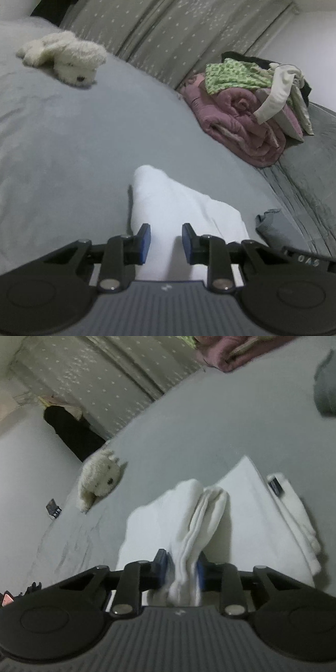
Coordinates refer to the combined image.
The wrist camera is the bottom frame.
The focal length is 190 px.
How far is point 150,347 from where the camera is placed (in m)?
1.666

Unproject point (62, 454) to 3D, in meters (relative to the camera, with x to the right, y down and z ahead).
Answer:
(-1.409, -0.666, 2.213)

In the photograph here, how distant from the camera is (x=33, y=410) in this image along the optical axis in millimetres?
2023

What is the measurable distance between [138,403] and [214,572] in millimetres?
2486

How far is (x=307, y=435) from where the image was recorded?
0.188 meters

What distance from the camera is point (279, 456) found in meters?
0.207

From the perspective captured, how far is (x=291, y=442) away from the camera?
0.669ft

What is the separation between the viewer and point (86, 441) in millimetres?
2392

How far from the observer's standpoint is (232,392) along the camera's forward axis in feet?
1.430

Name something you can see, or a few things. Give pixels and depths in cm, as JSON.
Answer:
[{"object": "dark label", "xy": [276, 487], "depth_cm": 14.2}]

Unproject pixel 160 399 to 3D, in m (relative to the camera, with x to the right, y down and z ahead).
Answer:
(-0.060, -0.732, 1.199)

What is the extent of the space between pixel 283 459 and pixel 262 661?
0.225 m

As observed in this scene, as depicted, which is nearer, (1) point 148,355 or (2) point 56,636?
(2) point 56,636

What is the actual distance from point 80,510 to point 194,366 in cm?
206.5

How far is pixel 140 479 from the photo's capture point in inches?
18.55

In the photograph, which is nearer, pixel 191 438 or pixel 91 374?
pixel 191 438

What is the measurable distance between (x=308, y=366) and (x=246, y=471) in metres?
0.378
